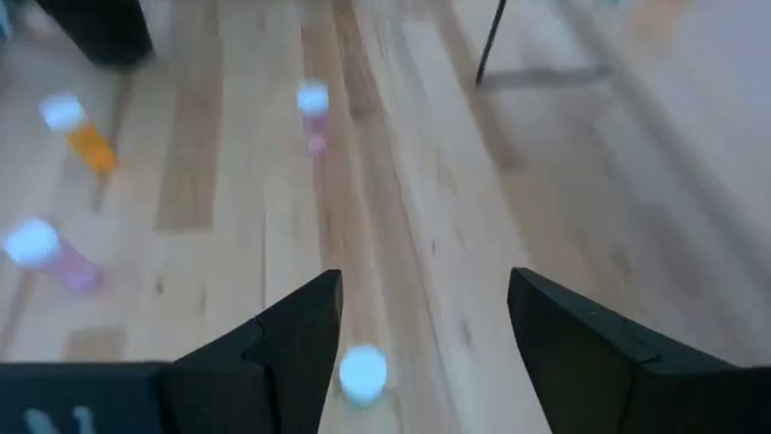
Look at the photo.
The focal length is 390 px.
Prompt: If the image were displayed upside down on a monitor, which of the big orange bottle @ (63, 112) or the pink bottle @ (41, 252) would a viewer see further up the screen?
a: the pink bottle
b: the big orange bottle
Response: a

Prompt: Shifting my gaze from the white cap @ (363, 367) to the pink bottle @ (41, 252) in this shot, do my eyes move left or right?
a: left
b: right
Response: a

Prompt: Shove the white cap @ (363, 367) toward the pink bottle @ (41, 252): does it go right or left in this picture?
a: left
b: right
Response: a

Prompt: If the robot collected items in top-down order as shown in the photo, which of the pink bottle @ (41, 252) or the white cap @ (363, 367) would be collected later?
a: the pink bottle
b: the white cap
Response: b

